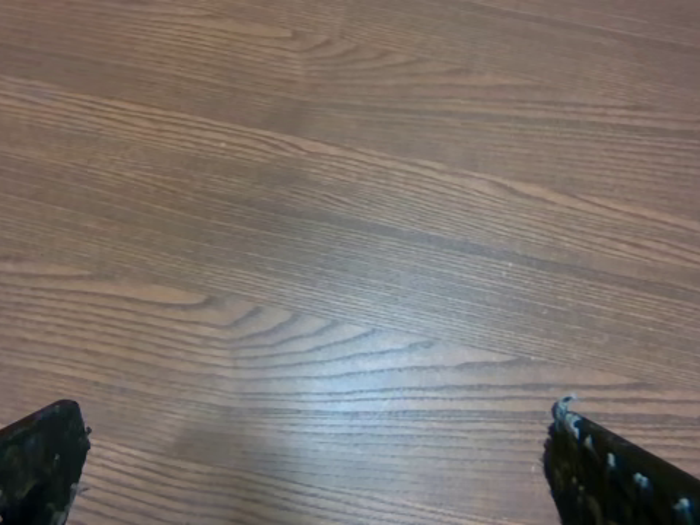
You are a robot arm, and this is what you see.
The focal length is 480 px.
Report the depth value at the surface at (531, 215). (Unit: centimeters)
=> Its depth is about 43.8 centimeters.
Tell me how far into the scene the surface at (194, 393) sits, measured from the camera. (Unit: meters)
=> It's roughly 0.345 meters from the lens.
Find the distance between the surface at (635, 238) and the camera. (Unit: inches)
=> It's 17.5 inches away.
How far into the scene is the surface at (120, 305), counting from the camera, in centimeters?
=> 35.8 centimeters or so.
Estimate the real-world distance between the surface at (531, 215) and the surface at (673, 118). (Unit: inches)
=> Looks like 8.1 inches.
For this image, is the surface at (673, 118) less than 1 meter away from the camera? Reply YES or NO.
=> YES
